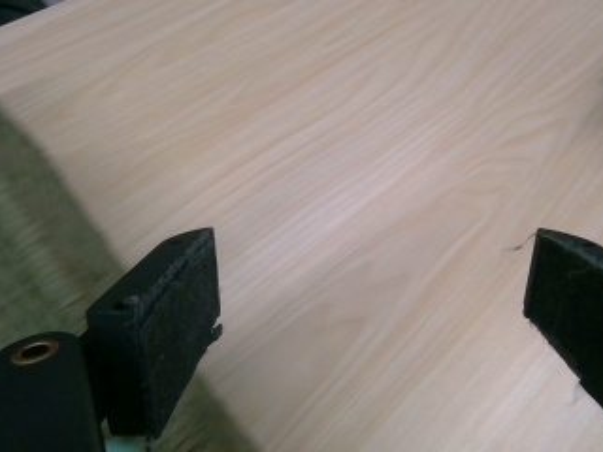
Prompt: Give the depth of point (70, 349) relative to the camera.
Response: Approx. 6.5 centimetres

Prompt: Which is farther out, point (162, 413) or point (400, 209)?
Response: Point (400, 209)

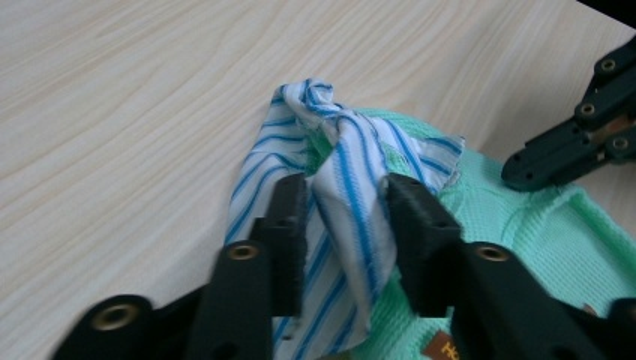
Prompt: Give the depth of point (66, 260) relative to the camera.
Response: Approx. 14.6 centimetres

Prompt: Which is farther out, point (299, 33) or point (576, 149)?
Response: Point (299, 33)

